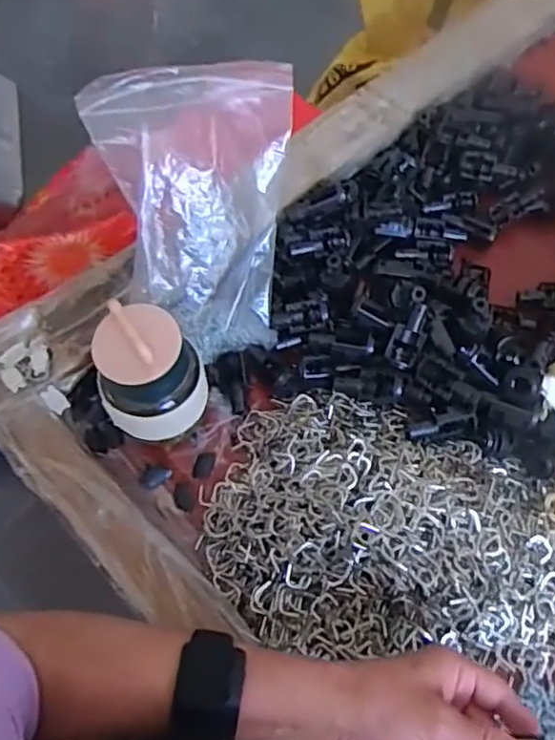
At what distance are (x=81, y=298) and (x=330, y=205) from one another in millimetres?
231

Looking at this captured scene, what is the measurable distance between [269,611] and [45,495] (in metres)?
0.192

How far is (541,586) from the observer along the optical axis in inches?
17.11

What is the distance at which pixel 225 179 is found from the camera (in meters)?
0.478

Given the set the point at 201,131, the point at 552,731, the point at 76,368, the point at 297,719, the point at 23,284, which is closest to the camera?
the point at 297,719

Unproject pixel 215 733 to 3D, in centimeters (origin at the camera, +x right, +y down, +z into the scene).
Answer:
(-3.2, 19.0, 32.3)

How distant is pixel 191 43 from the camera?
1.896 metres

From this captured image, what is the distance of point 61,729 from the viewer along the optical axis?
317 millimetres

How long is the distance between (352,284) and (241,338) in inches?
4.44

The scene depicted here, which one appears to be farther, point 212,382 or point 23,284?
point 23,284

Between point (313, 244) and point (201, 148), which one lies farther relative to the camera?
point (313, 244)

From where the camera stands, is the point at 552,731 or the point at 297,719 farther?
the point at 552,731

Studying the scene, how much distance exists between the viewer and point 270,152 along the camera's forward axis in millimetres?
490

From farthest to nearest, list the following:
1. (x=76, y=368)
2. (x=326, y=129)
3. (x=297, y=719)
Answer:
(x=326, y=129) → (x=76, y=368) → (x=297, y=719)

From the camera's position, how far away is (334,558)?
0.422 m

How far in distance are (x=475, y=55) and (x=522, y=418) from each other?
44.9cm

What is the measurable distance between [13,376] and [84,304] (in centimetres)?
8.3

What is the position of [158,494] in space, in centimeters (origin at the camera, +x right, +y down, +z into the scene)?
(-9.2, 9.7, 48.0)

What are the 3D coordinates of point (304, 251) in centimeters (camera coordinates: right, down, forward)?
(2.4, -10.5, 54.1)

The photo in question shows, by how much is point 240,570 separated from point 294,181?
356 mm

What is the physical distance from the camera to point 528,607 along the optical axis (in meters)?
0.426

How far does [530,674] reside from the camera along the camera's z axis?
417 mm

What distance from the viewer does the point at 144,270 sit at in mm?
479
